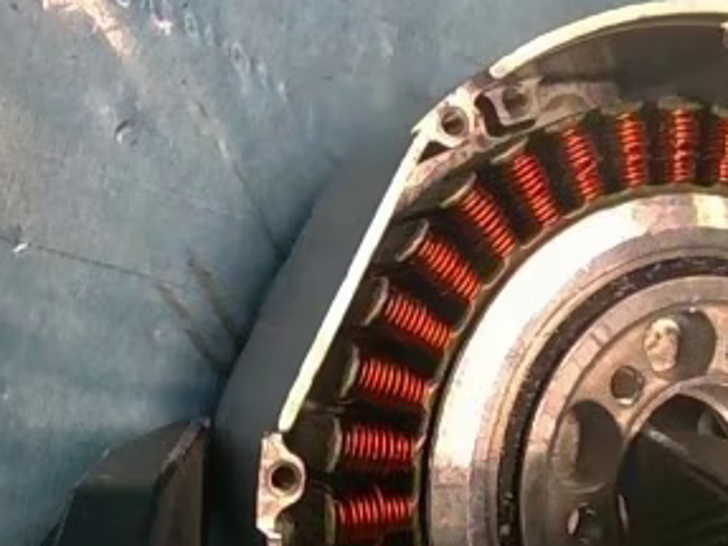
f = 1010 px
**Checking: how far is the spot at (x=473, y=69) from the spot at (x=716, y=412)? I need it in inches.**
2.0

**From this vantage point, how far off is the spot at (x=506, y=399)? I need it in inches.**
3.9

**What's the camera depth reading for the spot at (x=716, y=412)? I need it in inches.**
4.3

